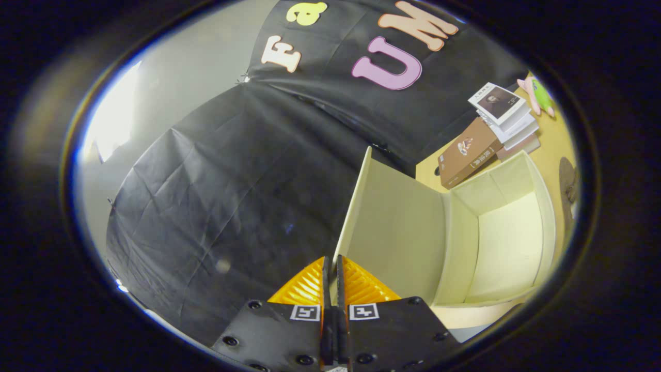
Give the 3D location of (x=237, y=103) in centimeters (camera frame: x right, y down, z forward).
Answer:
(-58.8, -61.4, 74.8)

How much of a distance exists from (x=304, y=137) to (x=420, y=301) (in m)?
0.85

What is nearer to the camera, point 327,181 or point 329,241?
point 329,241

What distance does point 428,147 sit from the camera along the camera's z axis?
841 mm

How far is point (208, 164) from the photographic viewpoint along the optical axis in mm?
582

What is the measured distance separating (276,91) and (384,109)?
0.69 m

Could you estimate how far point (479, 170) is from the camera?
407 mm

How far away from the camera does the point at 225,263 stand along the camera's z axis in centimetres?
47.3

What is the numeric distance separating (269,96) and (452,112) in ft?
3.47

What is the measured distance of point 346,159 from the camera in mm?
850

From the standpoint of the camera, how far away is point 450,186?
0.52m

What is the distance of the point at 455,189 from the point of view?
0.30 meters

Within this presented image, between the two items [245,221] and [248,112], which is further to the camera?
[248,112]

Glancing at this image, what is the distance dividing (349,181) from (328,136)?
0.30m

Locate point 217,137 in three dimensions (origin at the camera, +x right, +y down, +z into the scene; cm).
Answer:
(-57.8, -31.0, 63.6)

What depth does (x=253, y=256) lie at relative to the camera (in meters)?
0.52

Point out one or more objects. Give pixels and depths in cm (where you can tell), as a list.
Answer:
- tan wooden tabletop [547, 144]
- brown cardboard carton [467, 152]: 42.3 cm
- cream-coloured fabric storage box [512, 243]

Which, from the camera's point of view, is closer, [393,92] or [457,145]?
[457,145]
